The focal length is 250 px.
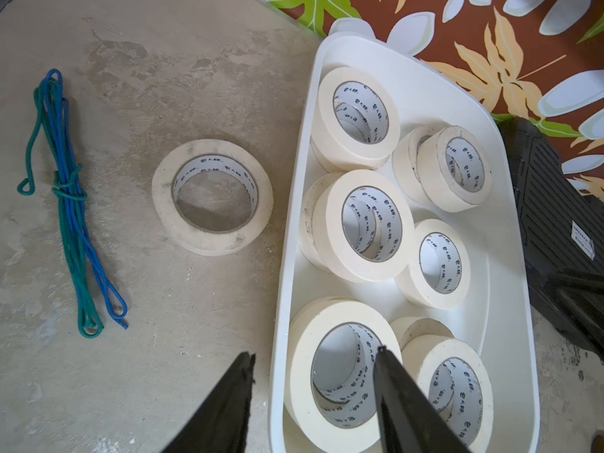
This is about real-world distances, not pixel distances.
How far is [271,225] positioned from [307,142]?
109 mm

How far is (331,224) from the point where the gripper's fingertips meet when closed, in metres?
0.167

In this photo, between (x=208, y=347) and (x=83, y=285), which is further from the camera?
(x=208, y=347)

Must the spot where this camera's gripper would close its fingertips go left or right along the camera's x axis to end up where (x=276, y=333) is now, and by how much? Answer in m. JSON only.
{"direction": "left", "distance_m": 0.026}

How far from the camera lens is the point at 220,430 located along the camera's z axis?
0.219 ft

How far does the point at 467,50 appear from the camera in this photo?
0.397 metres

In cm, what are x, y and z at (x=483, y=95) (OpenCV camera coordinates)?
(34.6, -23.4, 45.6)

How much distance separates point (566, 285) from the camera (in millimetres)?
199

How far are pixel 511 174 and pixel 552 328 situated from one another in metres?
0.304

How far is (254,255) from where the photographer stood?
29.7cm

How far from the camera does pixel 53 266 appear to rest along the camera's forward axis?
0.776ft

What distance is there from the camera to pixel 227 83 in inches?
13.12

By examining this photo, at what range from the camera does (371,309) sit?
249 mm

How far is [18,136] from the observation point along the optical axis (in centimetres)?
24.9

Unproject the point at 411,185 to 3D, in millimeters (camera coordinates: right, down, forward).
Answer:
(166, -59, 373)

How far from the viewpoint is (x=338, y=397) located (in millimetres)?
267

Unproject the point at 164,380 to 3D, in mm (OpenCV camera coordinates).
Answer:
(-125, 132, 244)

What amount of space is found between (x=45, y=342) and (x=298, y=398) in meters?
0.212

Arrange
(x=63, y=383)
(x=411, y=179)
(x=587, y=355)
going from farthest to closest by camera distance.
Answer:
(x=587, y=355)
(x=411, y=179)
(x=63, y=383)

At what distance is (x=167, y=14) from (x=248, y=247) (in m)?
0.293

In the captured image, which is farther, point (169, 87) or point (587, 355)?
point (587, 355)

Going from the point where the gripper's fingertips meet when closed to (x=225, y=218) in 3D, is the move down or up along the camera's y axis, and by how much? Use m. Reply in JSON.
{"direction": "up", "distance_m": 0.058}

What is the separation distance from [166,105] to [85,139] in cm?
8.5

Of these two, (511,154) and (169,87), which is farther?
(511,154)

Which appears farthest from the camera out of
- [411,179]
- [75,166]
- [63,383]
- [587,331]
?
[411,179]

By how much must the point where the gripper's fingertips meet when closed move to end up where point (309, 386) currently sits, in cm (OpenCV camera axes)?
(0.0, 7.5, 11.6)

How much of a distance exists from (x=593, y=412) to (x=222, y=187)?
2.504ft
